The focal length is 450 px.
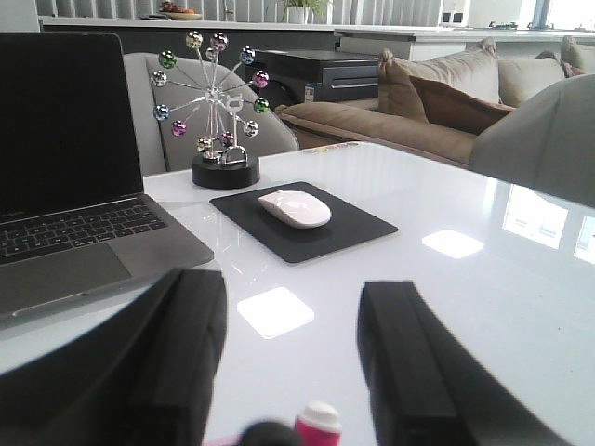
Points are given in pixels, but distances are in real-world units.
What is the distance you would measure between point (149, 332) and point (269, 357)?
0.269 metres

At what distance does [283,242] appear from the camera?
1.676 feet

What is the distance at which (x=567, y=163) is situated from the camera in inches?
34.12

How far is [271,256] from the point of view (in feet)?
1.591

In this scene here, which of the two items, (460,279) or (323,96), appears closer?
(460,279)

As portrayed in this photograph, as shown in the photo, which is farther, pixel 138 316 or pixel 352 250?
pixel 352 250

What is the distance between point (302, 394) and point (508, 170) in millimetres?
775

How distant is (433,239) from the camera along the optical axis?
1.773 feet

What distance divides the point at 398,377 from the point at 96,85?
568mm

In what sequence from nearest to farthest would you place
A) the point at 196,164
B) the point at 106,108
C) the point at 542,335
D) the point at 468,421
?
the point at 468,421 → the point at 542,335 → the point at 106,108 → the point at 196,164

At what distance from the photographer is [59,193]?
0.552 m

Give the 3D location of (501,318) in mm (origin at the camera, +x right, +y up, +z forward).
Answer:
(176, -100, 398)

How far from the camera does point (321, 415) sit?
0.847 ft

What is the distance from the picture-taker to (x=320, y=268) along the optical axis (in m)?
0.466

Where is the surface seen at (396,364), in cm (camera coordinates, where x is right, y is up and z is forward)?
(1.8, -2.9, 8.3)

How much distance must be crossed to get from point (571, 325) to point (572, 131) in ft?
2.008

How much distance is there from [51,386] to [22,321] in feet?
1.174

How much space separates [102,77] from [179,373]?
1.813ft

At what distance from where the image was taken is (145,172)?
2.787 ft

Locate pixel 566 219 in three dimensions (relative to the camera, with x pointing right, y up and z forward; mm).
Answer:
(354, -23, 607)

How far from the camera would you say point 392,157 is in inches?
33.84

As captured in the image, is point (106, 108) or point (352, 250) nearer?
point (352, 250)

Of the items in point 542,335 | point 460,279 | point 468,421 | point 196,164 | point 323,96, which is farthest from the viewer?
point 323,96
